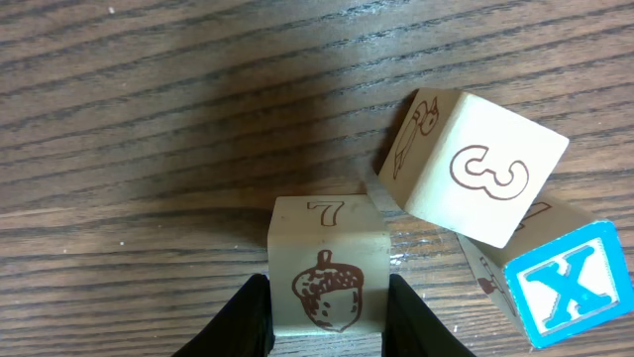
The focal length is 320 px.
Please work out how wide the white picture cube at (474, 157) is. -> My estimate is 0.038 metres.
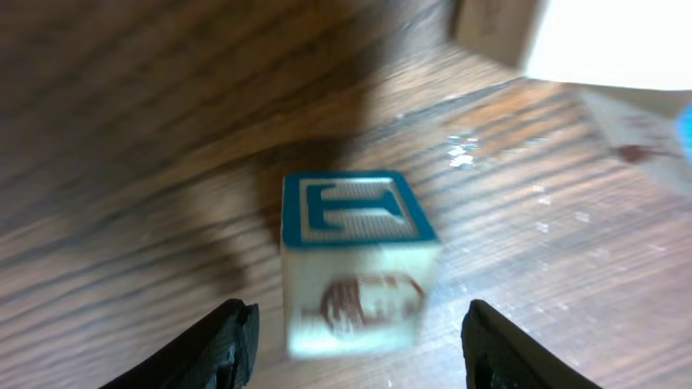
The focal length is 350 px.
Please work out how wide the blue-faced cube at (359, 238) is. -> My estimate is 0.028 metres.
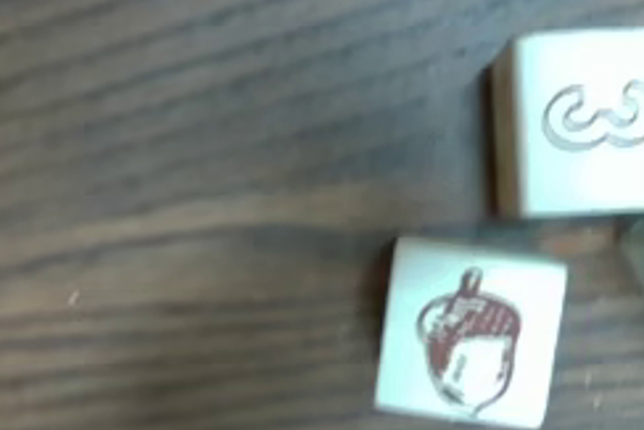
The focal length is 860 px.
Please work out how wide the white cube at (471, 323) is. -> My estimate is 0.029 metres.
